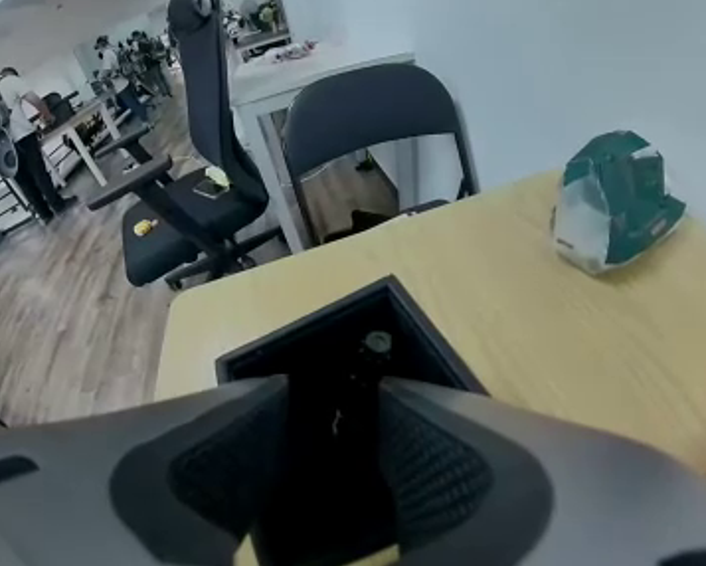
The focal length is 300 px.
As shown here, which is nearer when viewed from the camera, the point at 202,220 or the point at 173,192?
the point at 202,220

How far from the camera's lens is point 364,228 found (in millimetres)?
795

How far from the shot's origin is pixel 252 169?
0.954 m

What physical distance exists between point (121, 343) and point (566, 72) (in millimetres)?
1868

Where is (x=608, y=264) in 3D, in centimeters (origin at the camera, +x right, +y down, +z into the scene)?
(22.1, -0.8, 21.8)

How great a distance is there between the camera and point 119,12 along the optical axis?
270.3 centimetres

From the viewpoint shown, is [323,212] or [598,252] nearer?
[598,252]

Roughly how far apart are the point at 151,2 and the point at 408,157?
5489 mm

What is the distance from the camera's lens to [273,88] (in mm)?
757

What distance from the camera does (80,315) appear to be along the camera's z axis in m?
1.419

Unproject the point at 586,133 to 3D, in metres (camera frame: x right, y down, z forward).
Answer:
(0.372, -0.217, 0.368)

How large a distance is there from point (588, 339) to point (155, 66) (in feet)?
17.227

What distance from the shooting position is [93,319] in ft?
4.551

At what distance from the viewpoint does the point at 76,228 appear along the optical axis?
2103 mm

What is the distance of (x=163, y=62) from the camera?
10.300ft

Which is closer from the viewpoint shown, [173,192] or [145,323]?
[173,192]

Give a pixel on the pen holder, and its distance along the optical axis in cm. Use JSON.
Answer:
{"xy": [291, 347], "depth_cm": 12.6}

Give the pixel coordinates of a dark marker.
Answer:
(372, 347)

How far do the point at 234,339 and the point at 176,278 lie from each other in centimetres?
131.8
